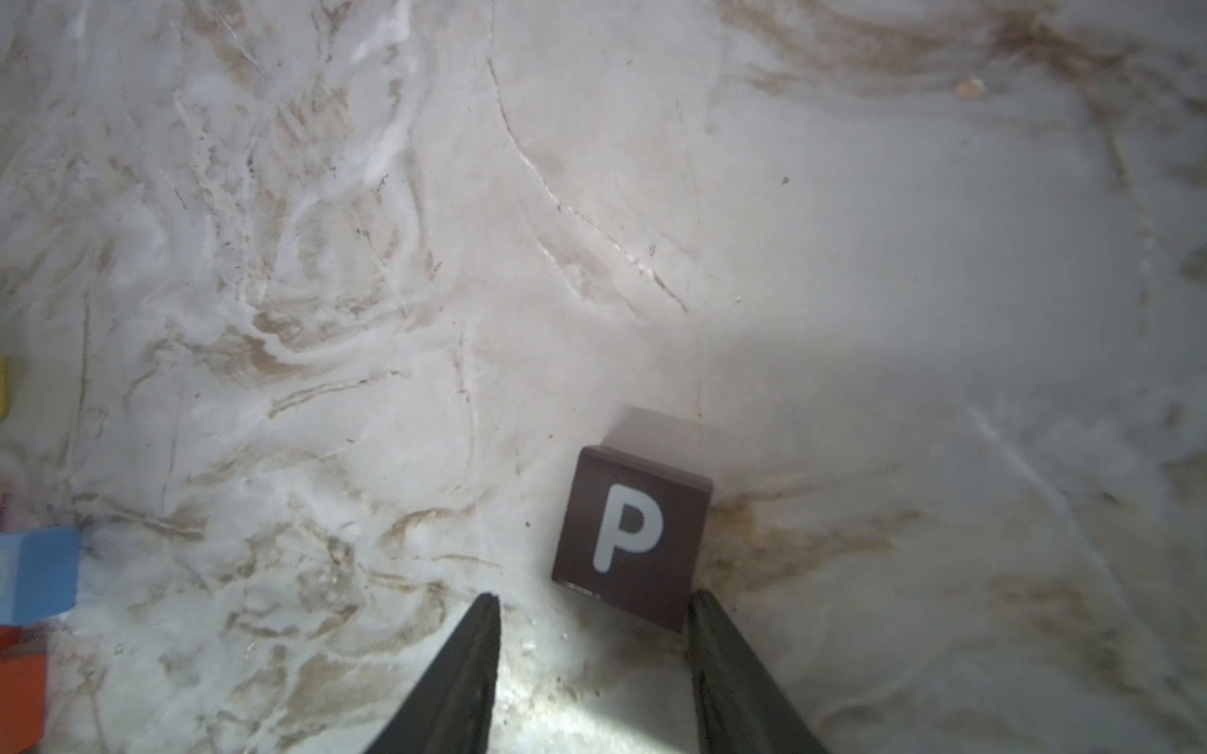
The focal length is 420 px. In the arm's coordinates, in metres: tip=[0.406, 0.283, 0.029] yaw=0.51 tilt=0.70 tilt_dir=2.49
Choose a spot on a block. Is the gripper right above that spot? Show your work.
Block: pixel (639, 504)
Going straight down, the gripper lands at: (610, 600)
Gap right in the image ≈ 0.011 m
Gap up in the image ≈ 0.024 m
Image right, in the arm's axes = (cos(yaw), sin(yaw)) = (cos(0.51), sin(0.51)) = (0.873, 0.488)
Image up, in the arm's axes = (-sin(yaw), cos(yaw)) = (-0.488, 0.873)
Move = gap right * image right + gap up * image up = 0.011 * (0.873, 0.488) + 0.024 * (-0.488, 0.873) = (-0.002, 0.026) m
Goal = tip + move = (0.406, 0.283) + (-0.002, 0.026) = (0.404, 0.309) m
Length of the move = sqrt((-0.002)^2 + 0.026^2) = 0.026 m
Lined up (within 0.02 m)? 0.026 >= 0.02, so no
